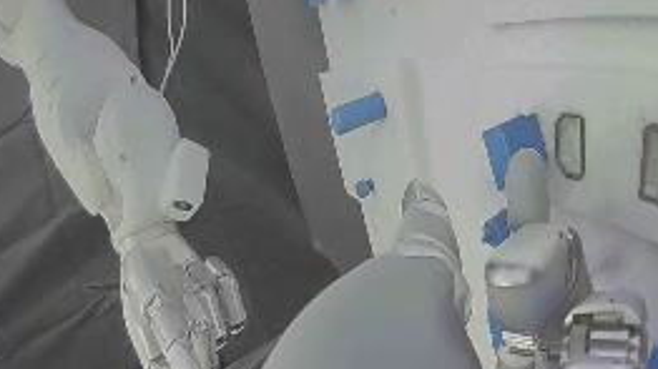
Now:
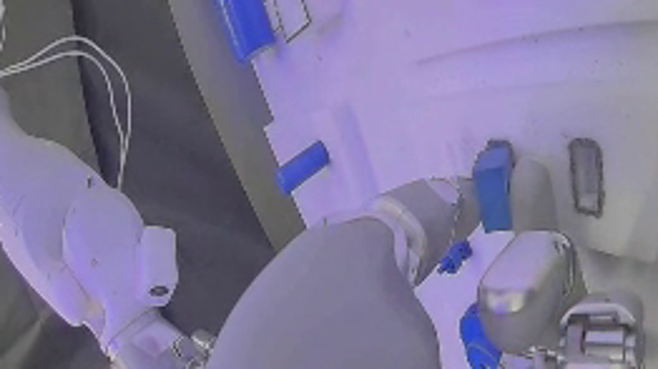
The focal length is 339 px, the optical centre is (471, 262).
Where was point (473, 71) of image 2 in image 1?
[556, 44]
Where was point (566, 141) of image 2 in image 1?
[642, 125]
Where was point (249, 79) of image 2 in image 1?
[312, 24]
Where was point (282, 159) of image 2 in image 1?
[332, 106]
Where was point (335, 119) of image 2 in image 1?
[399, 72]
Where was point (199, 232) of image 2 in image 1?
[227, 172]
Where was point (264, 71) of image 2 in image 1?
[329, 18]
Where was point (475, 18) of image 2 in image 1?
out of view
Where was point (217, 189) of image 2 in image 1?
[252, 137]
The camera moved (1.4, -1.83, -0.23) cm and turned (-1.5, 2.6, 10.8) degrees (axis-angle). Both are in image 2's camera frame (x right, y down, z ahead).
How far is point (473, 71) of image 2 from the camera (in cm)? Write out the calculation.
Match in image 1: (556, 44)
Lens distortion: too large to triangulate
Depth ≈ 12.7 cm
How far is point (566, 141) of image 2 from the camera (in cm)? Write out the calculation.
Match in image 1: (642, 125)
Lens distortion: too large to triangulate
Depth ≈ 11.0 cm
